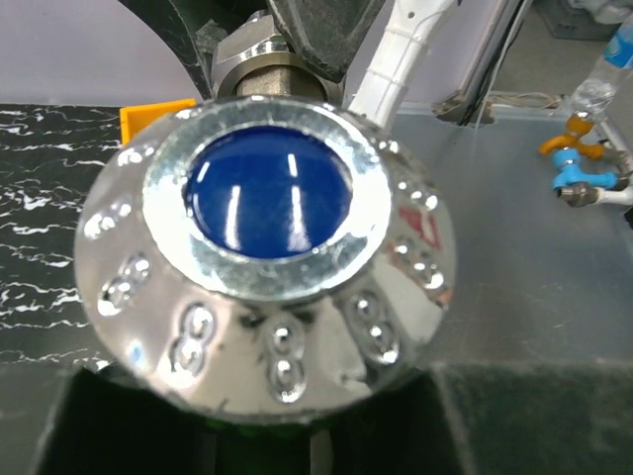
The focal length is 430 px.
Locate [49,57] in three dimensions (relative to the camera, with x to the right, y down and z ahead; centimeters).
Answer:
(-47.5, -32.1, 71.5)

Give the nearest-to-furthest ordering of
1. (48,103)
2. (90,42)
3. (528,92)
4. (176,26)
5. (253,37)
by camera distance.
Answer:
(253,37)
(176,26)
(90,42)
(48,103)
(528,92)

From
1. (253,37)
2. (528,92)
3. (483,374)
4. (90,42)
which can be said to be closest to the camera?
(483,374)

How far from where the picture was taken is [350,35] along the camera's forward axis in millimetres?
114

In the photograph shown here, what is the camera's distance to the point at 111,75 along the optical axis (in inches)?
29.57

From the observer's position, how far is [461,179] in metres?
0.740

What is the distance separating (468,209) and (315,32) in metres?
0.641

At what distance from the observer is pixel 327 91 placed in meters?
0.126

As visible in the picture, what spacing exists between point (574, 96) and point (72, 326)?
3.232ft

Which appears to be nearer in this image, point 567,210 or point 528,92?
point 567,210

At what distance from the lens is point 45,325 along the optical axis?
50.8 centimetres

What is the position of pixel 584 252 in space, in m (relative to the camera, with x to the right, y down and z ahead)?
(0.398, 0.023, 0.677)

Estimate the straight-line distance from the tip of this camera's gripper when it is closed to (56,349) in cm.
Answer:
47.2

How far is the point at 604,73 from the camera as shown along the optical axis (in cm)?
83.8

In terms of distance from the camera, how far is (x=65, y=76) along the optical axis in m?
0.747

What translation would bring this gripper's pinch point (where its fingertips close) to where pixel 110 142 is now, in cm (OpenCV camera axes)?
(-33.8, -18.4, 55.7)

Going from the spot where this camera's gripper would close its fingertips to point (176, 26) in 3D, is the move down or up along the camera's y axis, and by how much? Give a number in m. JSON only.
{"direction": "up", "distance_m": 0.103}

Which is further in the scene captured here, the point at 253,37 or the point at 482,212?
the point at 482,212

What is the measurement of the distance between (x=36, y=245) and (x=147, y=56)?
380 millimetres

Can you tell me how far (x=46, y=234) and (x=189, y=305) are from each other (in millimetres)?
669

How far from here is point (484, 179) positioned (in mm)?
745

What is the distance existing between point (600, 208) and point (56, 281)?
839 millimetres

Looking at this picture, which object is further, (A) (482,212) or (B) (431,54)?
(B) (431,54)

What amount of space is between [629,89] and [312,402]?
2.912m

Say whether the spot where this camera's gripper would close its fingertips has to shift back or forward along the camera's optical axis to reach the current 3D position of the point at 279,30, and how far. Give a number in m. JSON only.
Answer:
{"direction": "back", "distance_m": 0.034}

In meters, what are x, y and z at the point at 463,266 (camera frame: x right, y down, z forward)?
(0.209, 0.042, 0.636)

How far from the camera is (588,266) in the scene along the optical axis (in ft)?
2.176
